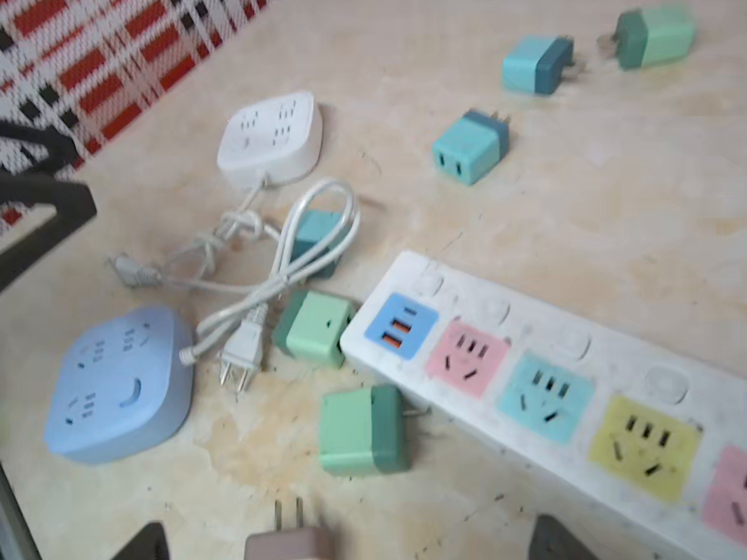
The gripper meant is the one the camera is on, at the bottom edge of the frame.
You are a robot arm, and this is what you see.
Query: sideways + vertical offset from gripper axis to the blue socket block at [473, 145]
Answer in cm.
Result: right 10.1cm, up 4.2cm
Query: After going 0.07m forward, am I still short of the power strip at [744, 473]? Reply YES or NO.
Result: NO
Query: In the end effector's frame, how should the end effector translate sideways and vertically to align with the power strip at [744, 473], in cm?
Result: right 16.0cm, down 4.5cm
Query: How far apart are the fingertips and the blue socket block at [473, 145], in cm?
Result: about 29.6cm
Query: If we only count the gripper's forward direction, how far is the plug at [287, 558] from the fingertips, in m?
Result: about 0.071m
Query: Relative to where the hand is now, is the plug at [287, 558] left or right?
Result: left
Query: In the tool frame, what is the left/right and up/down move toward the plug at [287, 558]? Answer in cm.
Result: left 2.5cm, down 10.8cm
